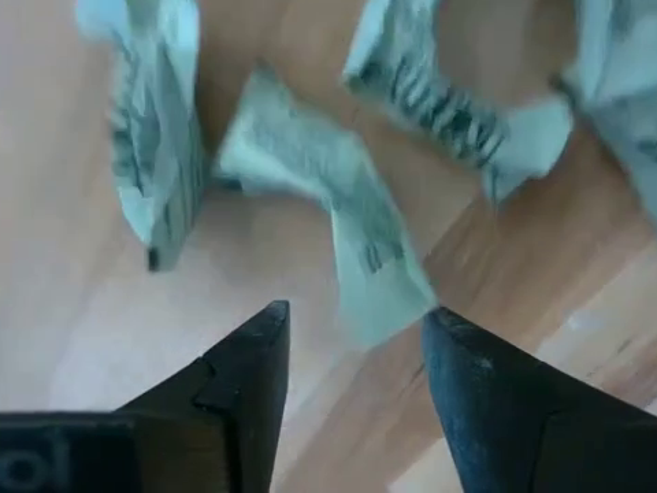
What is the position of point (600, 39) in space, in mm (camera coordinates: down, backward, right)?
(-37, -79, 48)

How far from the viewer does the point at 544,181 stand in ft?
0.340

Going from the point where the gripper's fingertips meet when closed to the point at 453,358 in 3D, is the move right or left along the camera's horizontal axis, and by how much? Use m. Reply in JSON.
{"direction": "right", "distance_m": 0.018}

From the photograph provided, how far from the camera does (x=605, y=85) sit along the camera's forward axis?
0.265ft

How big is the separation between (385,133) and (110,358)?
9.6cm

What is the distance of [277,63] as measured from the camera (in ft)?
0.300

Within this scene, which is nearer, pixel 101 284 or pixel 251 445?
pixel 251 445

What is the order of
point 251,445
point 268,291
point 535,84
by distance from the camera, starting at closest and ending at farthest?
point 251,445 < point 535,84 < point 268,291

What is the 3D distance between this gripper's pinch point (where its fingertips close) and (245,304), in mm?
31

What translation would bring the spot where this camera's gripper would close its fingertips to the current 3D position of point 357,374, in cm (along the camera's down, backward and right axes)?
(1.7, -1.7, 0.0)

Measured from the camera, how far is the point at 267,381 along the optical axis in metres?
0.081

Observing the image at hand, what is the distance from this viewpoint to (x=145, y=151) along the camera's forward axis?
83mm

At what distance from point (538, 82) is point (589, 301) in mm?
60

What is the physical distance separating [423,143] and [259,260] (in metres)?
0.048

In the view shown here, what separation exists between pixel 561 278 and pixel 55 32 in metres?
0.129

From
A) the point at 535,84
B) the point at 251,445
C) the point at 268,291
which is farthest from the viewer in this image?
the point at 268,291

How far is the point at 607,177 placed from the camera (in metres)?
0.103

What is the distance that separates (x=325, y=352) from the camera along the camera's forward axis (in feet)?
0.406

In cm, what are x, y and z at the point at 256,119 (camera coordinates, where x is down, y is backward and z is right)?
(-2.6, -9.1, -1.5)

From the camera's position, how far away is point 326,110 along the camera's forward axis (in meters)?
0.096

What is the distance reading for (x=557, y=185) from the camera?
0.341 ft

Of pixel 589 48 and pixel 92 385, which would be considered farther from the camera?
pixel 92 385

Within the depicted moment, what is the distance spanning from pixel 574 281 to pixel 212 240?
93 mm

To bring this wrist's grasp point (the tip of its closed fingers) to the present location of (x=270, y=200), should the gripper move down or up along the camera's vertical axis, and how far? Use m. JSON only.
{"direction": "up", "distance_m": 0.031}

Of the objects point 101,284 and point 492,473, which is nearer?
point 492,473

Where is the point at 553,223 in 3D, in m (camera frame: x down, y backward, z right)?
(-0.005, -0.108, 0.055)

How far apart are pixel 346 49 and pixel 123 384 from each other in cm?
10.8
